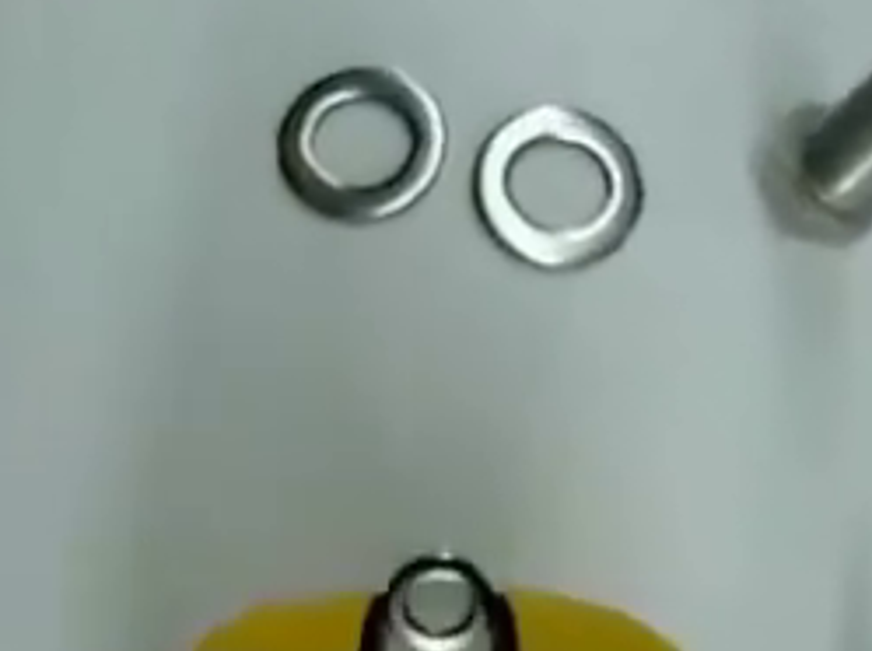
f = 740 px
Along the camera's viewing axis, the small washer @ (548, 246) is 145 millimetres out.
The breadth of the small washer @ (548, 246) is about 34 millimetres.
